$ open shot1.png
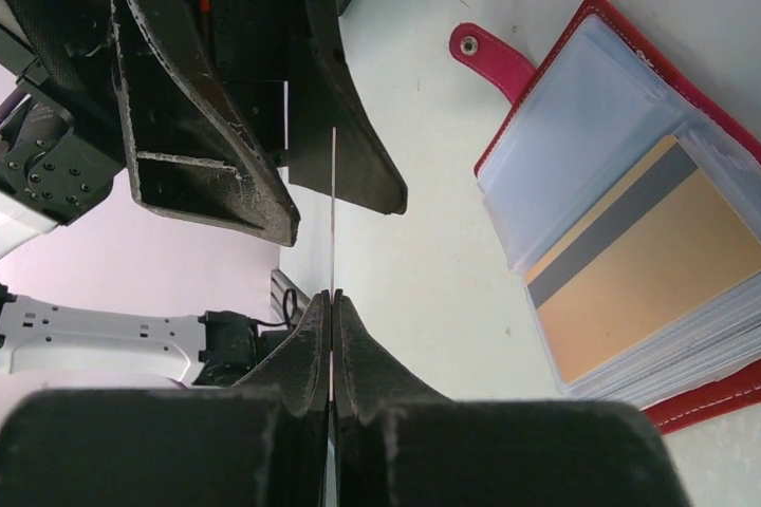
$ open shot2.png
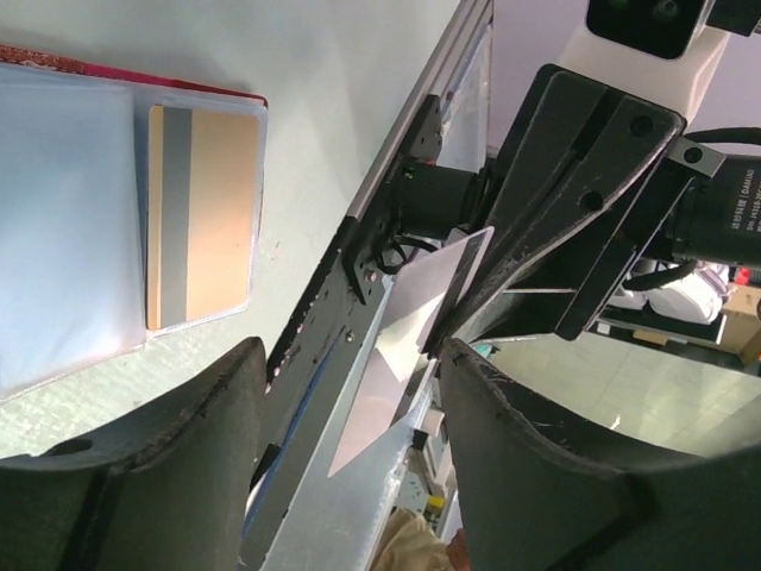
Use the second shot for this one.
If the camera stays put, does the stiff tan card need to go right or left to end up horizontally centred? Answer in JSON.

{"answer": "right"}

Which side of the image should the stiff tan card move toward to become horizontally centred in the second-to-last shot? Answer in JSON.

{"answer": "left"}

